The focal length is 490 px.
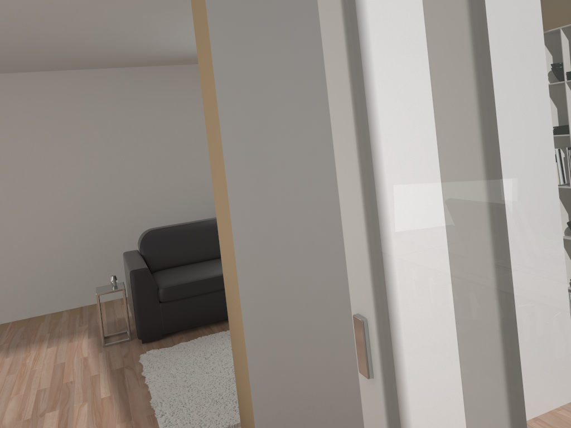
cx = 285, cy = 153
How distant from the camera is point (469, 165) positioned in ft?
2.88

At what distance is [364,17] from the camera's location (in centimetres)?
114

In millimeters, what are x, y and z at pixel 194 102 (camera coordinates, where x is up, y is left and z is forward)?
(620, 1106, 5952)

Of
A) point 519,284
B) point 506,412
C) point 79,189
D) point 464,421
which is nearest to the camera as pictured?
point 519,284

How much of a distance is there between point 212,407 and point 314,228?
1593 millimetres

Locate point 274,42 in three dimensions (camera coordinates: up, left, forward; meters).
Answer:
(0.47, 0.05, 2.07)

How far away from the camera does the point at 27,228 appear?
5.27 meters

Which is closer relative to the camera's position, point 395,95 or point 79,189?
point 395,95

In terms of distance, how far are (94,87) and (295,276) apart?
428cm

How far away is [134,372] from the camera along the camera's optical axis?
3.66m

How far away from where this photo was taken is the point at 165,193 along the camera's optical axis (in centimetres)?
581

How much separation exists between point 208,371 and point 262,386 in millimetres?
1606

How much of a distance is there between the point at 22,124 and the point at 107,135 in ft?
2.82

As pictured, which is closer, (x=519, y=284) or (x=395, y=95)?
(x=519, y=284)

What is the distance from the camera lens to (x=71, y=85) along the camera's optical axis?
17.9ft

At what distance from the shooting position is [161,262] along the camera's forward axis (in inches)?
187

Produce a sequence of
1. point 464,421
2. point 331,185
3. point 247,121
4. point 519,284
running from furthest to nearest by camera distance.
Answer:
point 331,185
point 247,121
point 464,421
point 519,284

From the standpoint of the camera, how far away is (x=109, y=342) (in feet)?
14.1

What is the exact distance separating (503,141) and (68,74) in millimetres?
5462

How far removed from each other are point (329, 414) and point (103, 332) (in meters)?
2.74

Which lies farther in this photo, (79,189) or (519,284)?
(79,189)

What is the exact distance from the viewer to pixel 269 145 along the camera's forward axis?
2054mm

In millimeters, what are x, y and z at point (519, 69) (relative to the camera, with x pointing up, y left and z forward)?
(128, -360, 755)
